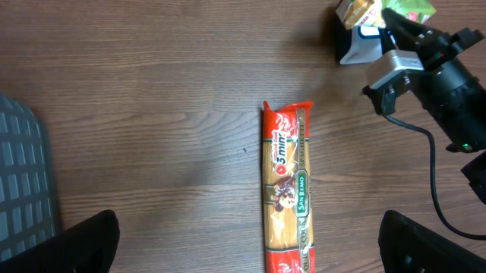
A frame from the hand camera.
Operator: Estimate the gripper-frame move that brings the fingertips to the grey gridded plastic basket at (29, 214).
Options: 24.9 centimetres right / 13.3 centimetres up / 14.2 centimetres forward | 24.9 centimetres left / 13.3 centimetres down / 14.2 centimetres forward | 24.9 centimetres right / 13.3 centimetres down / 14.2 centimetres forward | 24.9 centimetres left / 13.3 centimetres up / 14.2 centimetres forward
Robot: 24.9 centimetres left / 13.3 centimetres down / 14.2 centimetres forward
